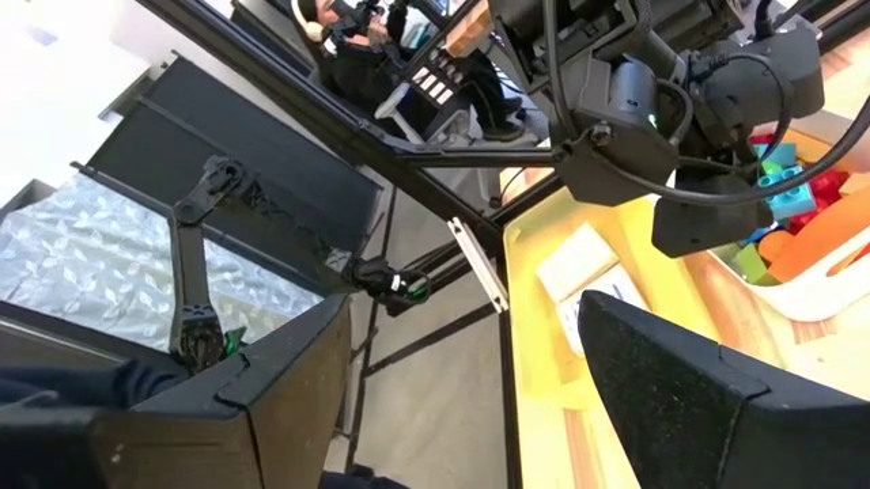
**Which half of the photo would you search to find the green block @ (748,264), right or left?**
Right

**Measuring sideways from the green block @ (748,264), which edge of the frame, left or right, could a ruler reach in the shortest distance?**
Right

